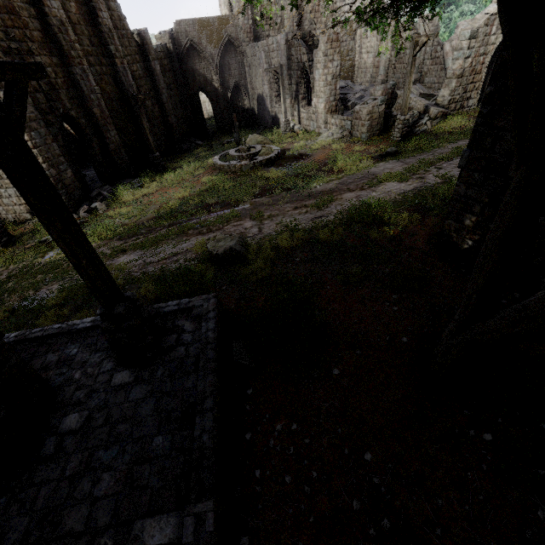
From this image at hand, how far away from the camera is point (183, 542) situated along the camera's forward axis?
124 inches

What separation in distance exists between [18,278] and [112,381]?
8.52m

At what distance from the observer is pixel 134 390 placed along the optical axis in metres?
4.91

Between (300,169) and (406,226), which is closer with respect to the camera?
(406,226)

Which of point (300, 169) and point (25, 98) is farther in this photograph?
point (300, 169)

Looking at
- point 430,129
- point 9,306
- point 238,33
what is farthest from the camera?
point 238,33

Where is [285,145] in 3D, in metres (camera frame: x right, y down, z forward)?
(0.94, -9.02, 19.31)

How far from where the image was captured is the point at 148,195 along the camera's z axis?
1507 cm

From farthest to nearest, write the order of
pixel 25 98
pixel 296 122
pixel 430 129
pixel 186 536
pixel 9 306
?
pixel 296 122 → pixel 430 129 → pixel 9 306 → pixel 25 98 → pixel 186 536

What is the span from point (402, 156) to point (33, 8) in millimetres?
19263

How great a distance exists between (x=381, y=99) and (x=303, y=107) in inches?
345

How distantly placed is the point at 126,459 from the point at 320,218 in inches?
341

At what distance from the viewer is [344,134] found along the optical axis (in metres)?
18.0

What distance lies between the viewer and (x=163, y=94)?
77.2ft

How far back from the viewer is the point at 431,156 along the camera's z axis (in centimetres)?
1320

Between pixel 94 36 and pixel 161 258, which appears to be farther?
pixel 94 36

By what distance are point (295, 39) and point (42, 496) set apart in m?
27.4

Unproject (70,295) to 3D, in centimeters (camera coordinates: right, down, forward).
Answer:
(-634, 73, 854)

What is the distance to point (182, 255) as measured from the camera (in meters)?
9.47

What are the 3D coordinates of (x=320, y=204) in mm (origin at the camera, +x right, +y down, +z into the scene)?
(1944, -2735, 11008)

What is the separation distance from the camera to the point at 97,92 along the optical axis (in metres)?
16.3

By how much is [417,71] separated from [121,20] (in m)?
26.3

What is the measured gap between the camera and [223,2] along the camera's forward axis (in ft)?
96.1
